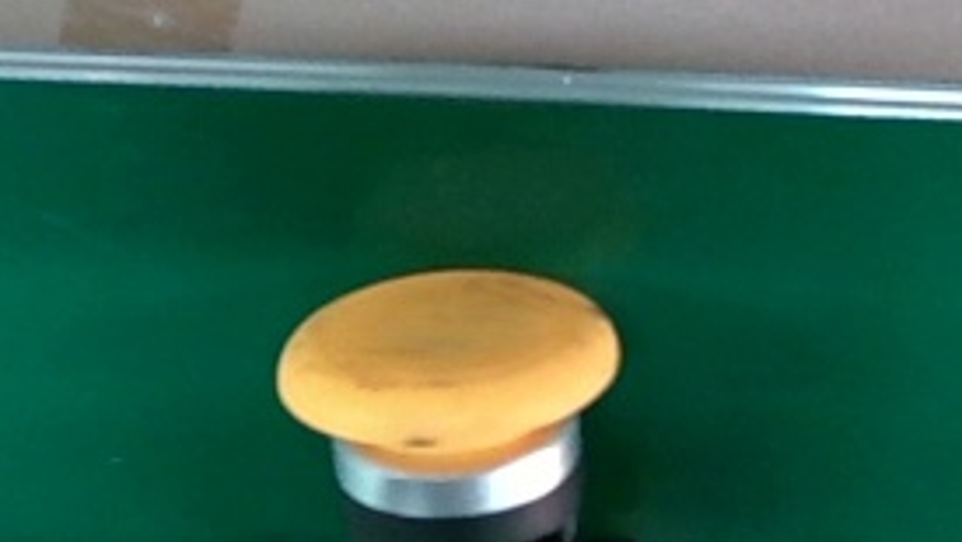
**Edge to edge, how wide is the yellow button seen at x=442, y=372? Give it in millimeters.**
Maybe 40 millimeters.

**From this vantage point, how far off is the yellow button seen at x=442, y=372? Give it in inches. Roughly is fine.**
Close to 6 inches.

